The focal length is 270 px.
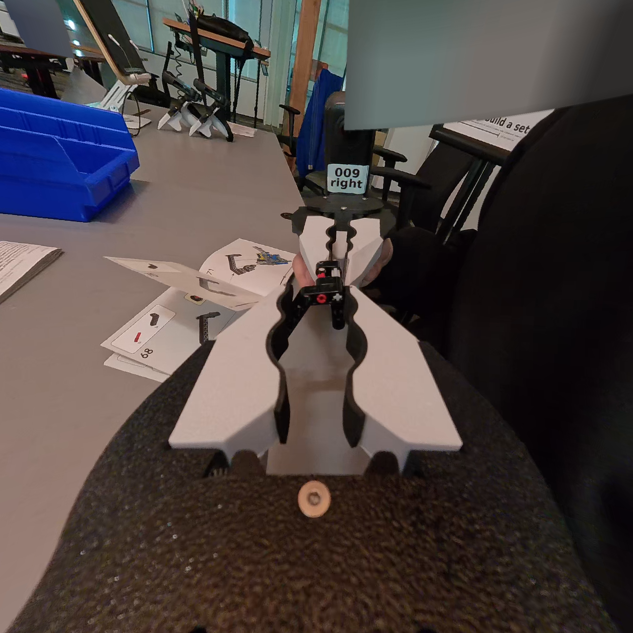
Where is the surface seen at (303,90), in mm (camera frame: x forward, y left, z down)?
(3140, 154, -2676)

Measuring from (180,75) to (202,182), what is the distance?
4.75m

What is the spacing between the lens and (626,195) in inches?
6.28

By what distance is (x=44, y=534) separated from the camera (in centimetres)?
13.5

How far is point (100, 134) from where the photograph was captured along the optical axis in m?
0.44

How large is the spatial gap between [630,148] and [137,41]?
23.532ft

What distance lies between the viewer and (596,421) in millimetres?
143

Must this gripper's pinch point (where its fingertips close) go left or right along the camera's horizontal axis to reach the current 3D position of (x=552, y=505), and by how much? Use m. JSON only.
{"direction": "right", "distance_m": 0.048}

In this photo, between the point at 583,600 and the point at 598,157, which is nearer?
the point at 583,600

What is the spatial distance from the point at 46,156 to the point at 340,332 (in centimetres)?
38.3

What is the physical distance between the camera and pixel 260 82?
167.32 inches

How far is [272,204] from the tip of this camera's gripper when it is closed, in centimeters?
47.4

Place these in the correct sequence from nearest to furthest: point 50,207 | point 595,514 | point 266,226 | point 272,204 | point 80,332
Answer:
point 595,514
point 80,332
point 50,207
point 266,226
point 272,204

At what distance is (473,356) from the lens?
22.5 cm

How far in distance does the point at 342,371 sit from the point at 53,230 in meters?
0.39

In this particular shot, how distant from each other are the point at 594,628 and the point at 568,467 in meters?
0.16

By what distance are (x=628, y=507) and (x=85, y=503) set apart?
0.717 ft

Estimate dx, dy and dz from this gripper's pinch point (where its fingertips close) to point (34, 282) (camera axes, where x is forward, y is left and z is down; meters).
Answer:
(0.108, 0.277, -0.019)

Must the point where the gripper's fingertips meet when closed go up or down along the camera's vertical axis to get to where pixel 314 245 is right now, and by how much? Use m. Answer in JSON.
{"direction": "up", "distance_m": 0.037}

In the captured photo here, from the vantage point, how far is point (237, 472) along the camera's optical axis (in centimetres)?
5.7

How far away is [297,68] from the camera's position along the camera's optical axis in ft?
9.94

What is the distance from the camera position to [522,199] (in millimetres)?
223

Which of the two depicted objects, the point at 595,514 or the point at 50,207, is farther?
the point at 50,207

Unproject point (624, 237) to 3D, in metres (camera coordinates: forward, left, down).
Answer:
(0.155, -0.180, -0.046)

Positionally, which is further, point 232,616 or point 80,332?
point 80,332

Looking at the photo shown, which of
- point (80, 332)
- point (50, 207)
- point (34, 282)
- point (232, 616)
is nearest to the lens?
point (232, 616)

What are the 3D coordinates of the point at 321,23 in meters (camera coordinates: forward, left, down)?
(4.495, -0.086, -4.953)
